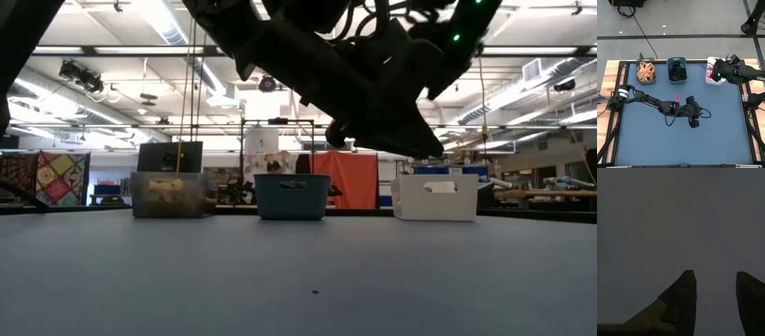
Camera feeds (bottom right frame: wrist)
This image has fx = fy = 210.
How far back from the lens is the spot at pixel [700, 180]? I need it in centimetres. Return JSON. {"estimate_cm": 28.5}
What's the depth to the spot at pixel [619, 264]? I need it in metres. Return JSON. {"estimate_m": 0.221}
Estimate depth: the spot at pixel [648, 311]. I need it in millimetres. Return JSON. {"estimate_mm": 67}
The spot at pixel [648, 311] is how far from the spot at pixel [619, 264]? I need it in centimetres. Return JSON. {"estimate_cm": 16.2}
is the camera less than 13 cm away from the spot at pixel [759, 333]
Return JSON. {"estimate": true}
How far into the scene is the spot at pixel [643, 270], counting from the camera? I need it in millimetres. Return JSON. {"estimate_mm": 212}
